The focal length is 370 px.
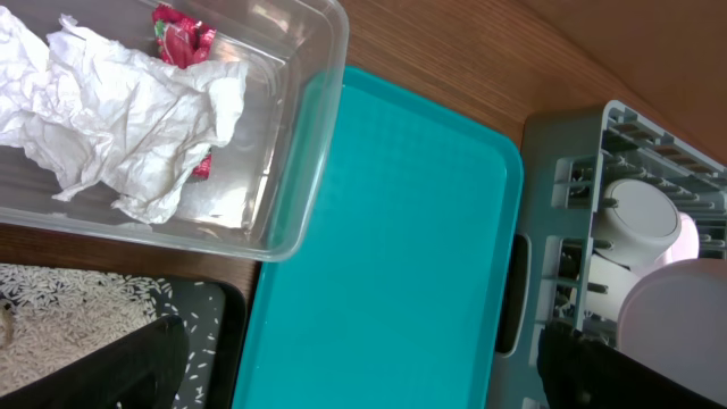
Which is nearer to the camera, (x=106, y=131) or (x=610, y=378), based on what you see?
(x=610, y=378)

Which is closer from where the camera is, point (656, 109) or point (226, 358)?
point (226, 358)

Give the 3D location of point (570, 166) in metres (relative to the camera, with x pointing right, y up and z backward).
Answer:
(0.247, 0.047, -0.440)

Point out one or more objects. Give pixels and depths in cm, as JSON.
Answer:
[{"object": "white napkin", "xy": [125, 102], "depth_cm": 24.6}]

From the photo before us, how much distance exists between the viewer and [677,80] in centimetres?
57.5

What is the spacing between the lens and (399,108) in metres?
0.400

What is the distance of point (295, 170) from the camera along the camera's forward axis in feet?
1.039

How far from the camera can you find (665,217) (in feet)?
1.490

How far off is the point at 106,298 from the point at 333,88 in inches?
9.03

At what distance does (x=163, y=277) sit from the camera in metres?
0.293

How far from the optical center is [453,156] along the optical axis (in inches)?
17.20

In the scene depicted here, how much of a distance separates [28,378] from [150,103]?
209mm

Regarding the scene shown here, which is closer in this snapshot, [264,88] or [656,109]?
[264,88]

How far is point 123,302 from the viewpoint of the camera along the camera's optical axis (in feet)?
0.915

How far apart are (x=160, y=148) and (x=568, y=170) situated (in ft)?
1.409

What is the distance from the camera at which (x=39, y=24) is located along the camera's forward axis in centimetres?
25.6

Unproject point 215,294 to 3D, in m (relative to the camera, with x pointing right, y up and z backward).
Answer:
(-0.127, -0.076, -0.312)

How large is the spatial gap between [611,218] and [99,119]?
0.528m
